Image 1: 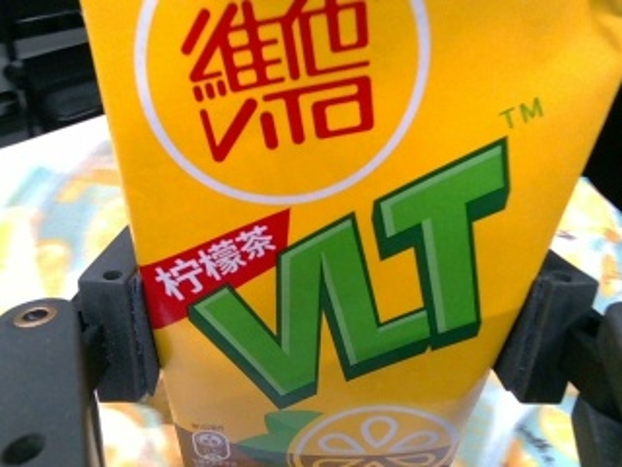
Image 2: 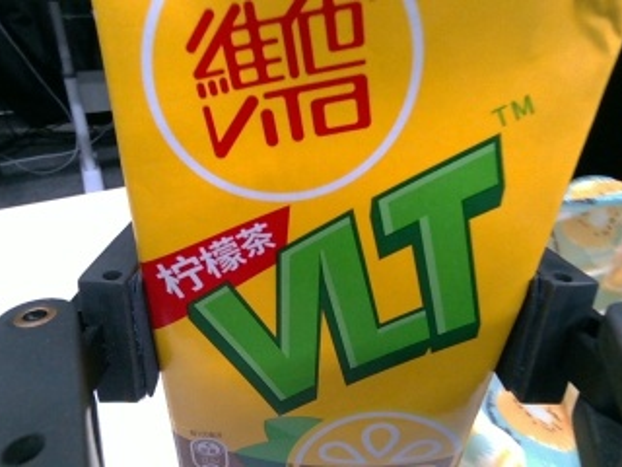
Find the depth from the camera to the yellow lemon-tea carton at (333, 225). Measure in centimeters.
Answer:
roughly 7.0 centimetres
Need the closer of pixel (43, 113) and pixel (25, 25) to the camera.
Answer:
pixel (25, 25)
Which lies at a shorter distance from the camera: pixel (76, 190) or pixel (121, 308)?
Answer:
pixel (121, 308)
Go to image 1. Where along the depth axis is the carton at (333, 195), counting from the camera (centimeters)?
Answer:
roughly 6.8 centimetres
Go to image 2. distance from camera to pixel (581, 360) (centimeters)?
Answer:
roughly 7.6 centimetres
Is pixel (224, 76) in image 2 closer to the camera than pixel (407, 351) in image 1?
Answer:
yep
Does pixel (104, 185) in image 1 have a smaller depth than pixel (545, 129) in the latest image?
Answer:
nope
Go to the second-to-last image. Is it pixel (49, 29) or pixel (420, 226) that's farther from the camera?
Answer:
pixel (49, 29)
